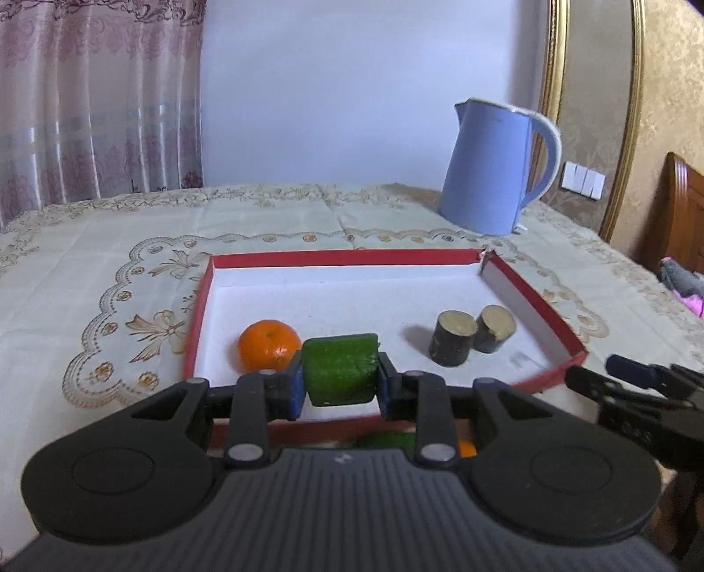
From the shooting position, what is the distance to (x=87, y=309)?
0.839ft

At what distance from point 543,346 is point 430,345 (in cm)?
12.6

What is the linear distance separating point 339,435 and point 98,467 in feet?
0.483

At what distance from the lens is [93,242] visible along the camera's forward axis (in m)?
0.370

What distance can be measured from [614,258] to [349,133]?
92.9 centimetres

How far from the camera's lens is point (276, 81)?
1019mm

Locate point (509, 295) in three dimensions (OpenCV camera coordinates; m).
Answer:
(0.186, 0.019, 0.334)

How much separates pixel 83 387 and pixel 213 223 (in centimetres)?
31.1

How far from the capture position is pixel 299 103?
3.463 feet

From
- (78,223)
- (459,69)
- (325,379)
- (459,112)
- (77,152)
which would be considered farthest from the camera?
(459,69)

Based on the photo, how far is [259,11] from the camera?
0.873 meters

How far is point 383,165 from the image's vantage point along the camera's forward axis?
1135mm

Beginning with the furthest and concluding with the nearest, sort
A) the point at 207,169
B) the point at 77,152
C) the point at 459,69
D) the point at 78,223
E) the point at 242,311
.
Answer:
the point at 207,169 → the point at 459,69 → the point at 77,152 → the point at 78,223 → the point at 242,311

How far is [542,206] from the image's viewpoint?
798 mm

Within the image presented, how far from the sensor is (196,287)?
31.1 centimetres

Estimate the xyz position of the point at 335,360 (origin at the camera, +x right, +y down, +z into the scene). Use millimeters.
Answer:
(-3, 33, 131)

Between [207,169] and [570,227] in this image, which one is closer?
[570,227]

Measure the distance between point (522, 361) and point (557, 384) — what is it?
4.1cm

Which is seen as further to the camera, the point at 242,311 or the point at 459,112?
the point at 459,112

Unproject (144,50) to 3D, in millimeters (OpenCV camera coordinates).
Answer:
(-675, -776, 754)

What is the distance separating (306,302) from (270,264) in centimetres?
5.3

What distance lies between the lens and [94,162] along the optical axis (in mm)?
696

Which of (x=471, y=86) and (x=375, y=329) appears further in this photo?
(x=471, y=86)
